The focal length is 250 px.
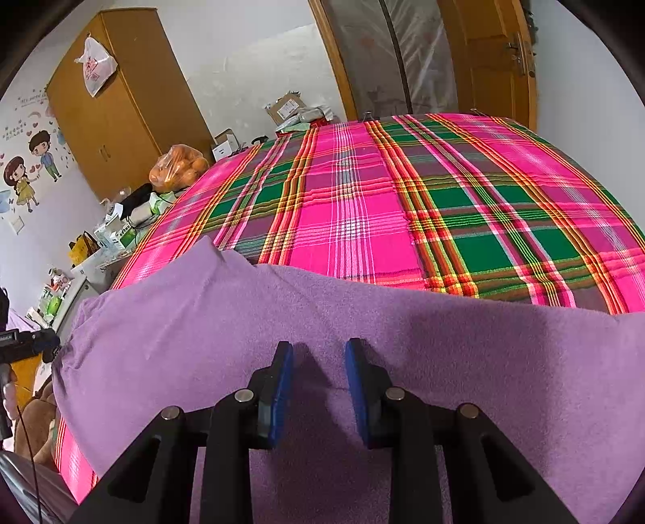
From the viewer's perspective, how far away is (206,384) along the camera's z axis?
0.128m

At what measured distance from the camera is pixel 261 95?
1211 mm

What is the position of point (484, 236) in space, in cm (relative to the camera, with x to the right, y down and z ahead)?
(12.5, -3.5, 15.5)

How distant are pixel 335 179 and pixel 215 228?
15.7cm

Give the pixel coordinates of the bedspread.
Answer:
[403,194]

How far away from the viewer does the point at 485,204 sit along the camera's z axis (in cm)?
17.8

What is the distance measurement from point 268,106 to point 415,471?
5.617 feet

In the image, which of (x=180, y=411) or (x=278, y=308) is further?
(x=278, y=308)

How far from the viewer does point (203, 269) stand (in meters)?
0.182

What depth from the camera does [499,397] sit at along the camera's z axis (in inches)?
3.20

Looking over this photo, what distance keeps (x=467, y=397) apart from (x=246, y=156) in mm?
565

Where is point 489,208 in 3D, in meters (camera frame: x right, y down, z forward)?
(0.149, -0.065, 0.173)

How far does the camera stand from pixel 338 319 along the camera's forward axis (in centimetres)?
12.8

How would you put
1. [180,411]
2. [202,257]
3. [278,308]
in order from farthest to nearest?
[202,257]
[278,308]
[180,411]

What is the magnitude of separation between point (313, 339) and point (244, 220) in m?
0.194

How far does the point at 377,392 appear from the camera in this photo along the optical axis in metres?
0.077

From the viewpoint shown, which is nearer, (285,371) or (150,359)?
(285,371)

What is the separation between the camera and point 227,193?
0.349m

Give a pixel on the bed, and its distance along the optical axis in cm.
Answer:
[363, 194], 23.3 cm
